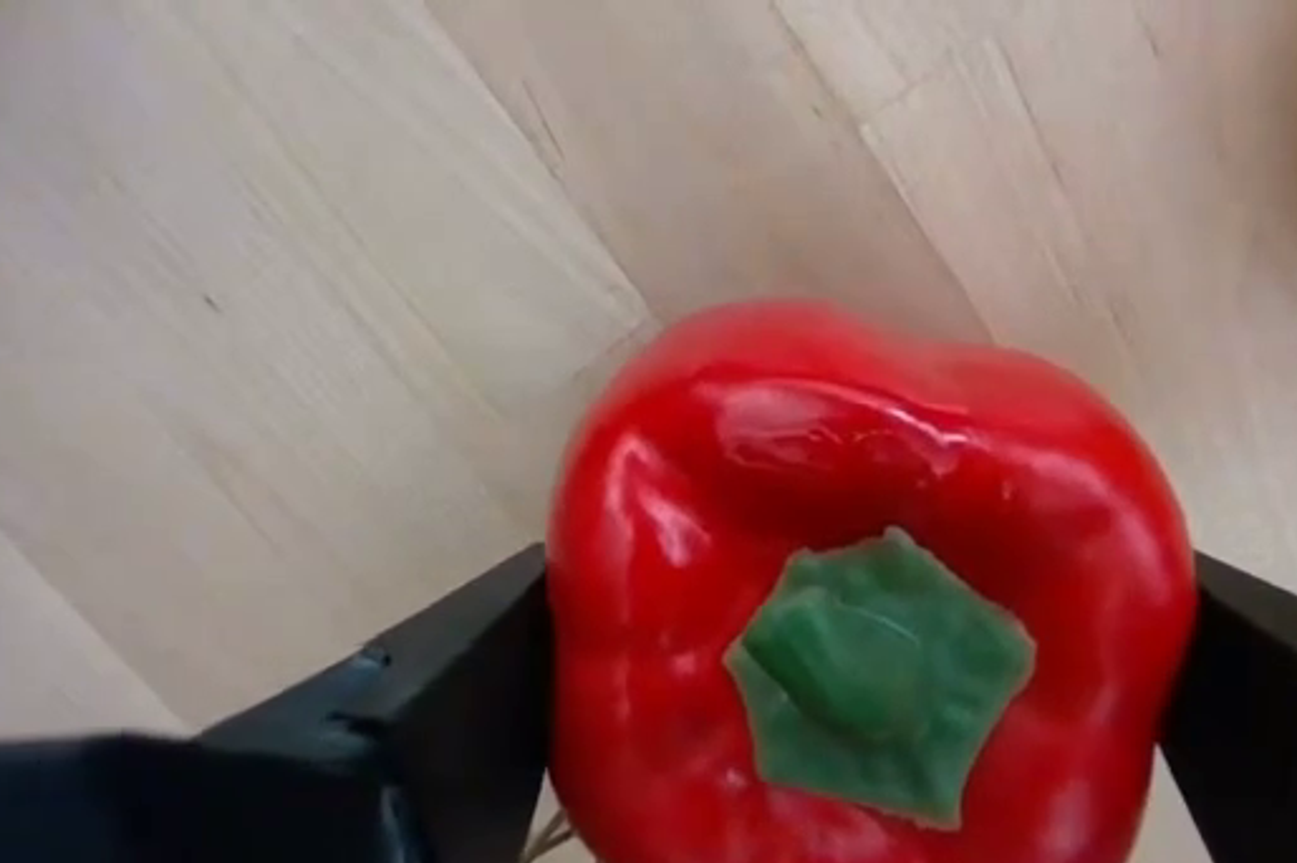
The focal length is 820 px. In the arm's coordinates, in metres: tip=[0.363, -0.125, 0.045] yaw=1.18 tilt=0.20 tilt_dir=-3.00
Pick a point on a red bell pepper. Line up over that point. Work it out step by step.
Red bell pepper: pixel (869, 606)
Spot straight below the gripper: (844, 592)
Gap right in the picture ≈ 0.002 m
Gap up in the picture ≈ 0.008 m
Picture right, in the arm's axes = (cos(yaw), sin(yaw)) = (cos(1.18), sin(1.18)) = (0.381, 0.925)
Picture up, in the arm's axes = (-sin(yaw), cos(yaw)) = (-0.925, 0.381)
Move = gap right × picture right + gap up × picture up = 0.002 × (0.381, 0.925) + 0.008 × (-0.925, 0.381) = (-0.007, 0.005) m
Goal = tip + move = (0.363, -0.125) + (-0.007, 0.005) = (0.356, -0.120) m
Length of the move = √((-0.007)² + 0.005²) = 0.009 m
Lined up already (within 0.02 m)? 0.009 < 0.02, so yes
